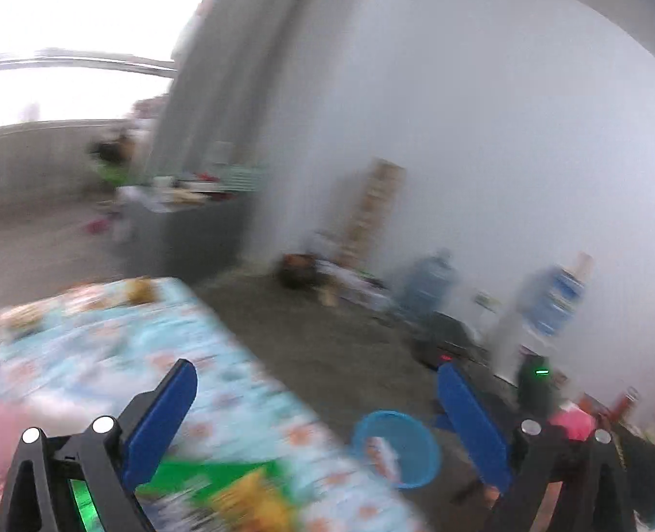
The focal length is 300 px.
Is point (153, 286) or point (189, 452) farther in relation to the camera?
point (153, 286)

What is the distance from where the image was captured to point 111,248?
1.290 metres

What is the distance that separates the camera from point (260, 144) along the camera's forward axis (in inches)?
58.37

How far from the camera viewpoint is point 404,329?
64.53 inches

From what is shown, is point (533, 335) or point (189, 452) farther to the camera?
point (533, 335)

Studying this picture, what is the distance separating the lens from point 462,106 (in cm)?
146.2

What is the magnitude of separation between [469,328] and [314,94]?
1.666 metres

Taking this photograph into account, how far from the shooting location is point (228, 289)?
4.546 ft

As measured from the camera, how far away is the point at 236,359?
40.4 cm

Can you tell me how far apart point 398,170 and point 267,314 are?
3.457 ft

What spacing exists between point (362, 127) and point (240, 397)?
1766mm

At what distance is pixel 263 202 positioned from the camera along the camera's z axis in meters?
1.539

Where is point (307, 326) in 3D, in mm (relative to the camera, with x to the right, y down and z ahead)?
(-93, 282, 1359)

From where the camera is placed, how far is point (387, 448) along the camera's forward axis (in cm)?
77.0

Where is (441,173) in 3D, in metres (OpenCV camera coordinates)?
(0.679, -0.557, 1.627)

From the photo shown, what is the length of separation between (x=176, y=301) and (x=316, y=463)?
0.345m

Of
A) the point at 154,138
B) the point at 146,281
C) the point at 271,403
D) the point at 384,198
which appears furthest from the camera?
the point at 384,198

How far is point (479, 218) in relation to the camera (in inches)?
63.19

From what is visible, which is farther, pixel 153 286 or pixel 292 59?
pixel 292 59

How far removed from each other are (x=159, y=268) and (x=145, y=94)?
1.606 m

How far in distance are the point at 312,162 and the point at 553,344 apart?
1752 mm

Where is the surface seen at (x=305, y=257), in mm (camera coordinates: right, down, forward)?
(-123, -49, 1654)

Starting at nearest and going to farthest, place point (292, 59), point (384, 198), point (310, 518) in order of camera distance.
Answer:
point (310, 518)
point (292, 59)
point (384, 198)
